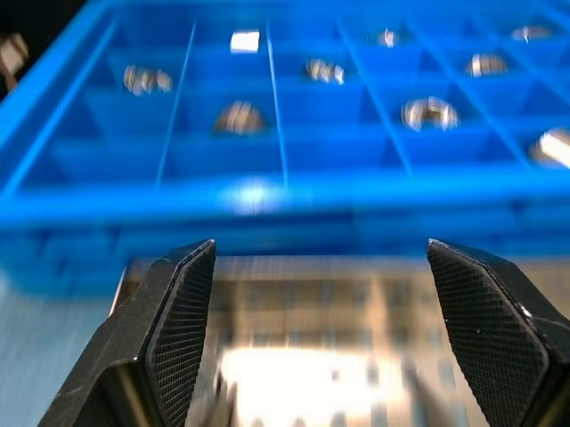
What's the distance between the surface at (352, 34) and the surface at (28, 103)?

22.5 cm

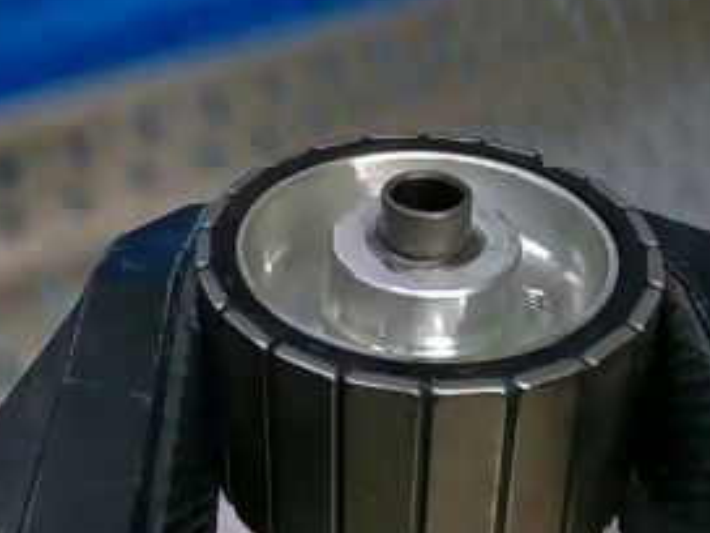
What's the distance between the metal roller near (418, 385) and the surface at (358, 116)?

18.9 cm

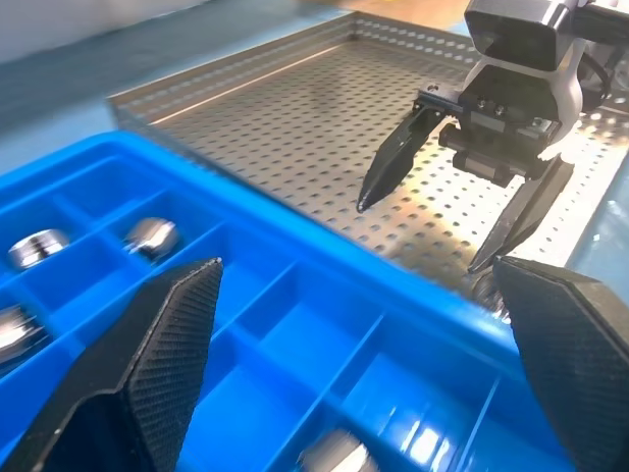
What's the distance between the surface at (495, 68) and the steel tray near (294, 112)?

26.6 cm

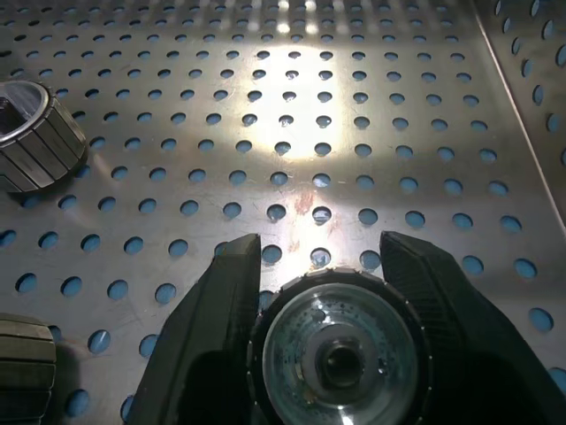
What's the distance between the roller near (340, 353) and the surface at (215, 239)?

8.0 cm

